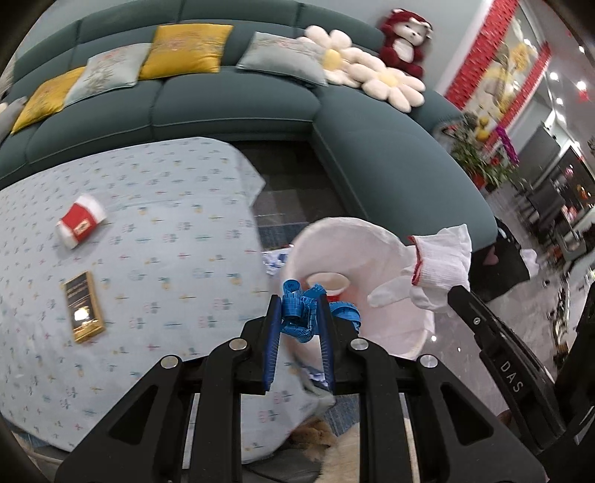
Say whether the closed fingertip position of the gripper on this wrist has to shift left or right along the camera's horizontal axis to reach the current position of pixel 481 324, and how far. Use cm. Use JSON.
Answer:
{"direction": "right", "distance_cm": 11.5}

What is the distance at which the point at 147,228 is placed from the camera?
0.970 feet

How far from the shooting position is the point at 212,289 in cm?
27.8

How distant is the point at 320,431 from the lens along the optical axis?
48.2cm

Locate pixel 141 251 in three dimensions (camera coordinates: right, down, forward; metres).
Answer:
(-0.226, 0.014, 0.274)

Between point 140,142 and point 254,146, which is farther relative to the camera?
point 254,146

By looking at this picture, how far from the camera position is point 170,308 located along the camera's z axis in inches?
9.74

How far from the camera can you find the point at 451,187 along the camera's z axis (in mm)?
726

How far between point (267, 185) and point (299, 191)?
0.16 m

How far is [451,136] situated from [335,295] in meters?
1.92

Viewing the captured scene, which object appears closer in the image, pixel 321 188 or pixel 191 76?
pixel 191 76

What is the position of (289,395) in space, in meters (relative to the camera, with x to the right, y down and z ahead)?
(-0.010, 0.182, 0.227)

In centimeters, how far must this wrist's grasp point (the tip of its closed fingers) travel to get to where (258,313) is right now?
16.4

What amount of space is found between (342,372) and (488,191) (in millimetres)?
3281

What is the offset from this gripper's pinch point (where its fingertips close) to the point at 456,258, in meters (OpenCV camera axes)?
(0.134, -0.020, 0.030)

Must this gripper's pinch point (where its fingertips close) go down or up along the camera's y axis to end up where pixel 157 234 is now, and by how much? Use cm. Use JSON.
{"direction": "up", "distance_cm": 4.6}

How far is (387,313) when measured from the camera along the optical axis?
41.4cm

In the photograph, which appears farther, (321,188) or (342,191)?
(321,188)

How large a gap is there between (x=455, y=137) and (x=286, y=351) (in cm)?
195.4

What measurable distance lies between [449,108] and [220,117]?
4.466 ft

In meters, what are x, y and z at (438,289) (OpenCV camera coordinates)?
(0.109, 0.038, 0.152)

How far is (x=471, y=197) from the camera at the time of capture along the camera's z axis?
0.76 meters

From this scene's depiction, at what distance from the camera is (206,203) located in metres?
0.35

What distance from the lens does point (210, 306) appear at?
0.868 ft

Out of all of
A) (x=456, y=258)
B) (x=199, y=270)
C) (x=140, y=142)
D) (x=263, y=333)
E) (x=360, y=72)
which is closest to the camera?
(x=263, y=333)

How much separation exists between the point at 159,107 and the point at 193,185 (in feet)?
1.94

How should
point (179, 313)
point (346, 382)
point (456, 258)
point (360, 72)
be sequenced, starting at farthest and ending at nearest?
1. point (360, 72)
2. point (179, 313)
3. point (456, 258)
4. point (346, 382)
